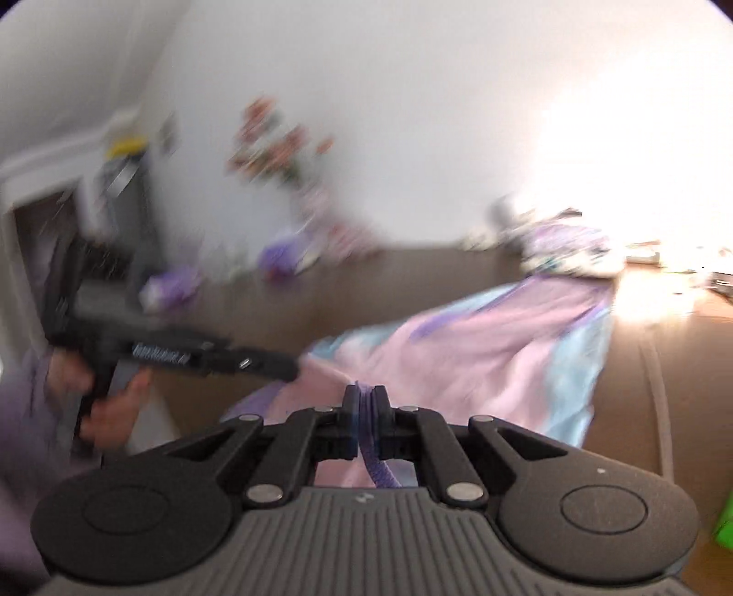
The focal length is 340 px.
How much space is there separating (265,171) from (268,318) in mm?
750

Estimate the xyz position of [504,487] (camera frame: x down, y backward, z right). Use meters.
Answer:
(0.037, -0.063, 0.029)

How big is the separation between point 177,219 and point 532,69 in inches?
101.63

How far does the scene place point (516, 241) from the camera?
74.3 centimetres

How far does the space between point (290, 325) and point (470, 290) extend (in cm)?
28.7

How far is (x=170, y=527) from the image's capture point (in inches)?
1.63

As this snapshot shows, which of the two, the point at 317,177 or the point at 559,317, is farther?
the point at 317,177

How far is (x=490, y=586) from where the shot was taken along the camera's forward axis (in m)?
0.033

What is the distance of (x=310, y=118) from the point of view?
1.090 m

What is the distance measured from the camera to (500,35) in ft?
1.921

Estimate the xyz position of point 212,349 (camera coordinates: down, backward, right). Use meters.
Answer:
(0.022, -0.195, -0.095)

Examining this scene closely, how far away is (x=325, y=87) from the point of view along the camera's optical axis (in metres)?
0.991

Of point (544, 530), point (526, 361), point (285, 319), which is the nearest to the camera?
point (544, 530)

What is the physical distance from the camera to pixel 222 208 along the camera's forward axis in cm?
177.2

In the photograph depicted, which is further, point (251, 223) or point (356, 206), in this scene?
point (251, 223)

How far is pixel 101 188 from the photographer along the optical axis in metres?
2.446

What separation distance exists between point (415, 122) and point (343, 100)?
0.293 metres

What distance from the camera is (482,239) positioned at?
0.821m

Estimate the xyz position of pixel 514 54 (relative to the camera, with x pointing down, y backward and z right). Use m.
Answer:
(-0.615, -0.591, 0.350)

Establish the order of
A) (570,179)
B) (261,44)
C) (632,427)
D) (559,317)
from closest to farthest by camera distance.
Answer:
1. (632,427)
2. (559,317)
3. (570,179)
4. (261,44)

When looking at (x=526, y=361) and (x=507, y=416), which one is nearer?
(x=507, y=416)

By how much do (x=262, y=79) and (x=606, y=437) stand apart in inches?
62.55

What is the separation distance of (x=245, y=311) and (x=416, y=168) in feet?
2.035
